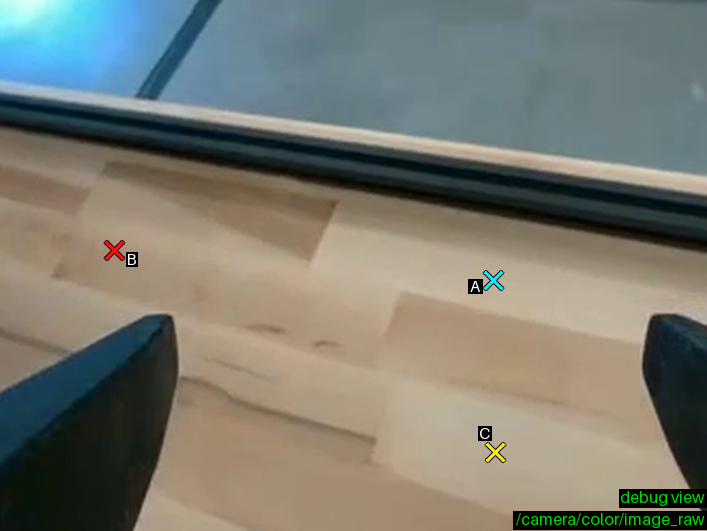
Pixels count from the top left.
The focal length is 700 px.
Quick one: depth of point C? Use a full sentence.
The distance from the camera to point C comes out to 12.3 inches.
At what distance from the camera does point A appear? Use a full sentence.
From the viewpoint of this photo, point A is 13.9 inches away.
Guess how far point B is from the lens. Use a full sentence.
From the lens, point B is about 16.9 inches away.
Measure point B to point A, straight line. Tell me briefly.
Straight-line distance, point B to point A: 9.1 inches.
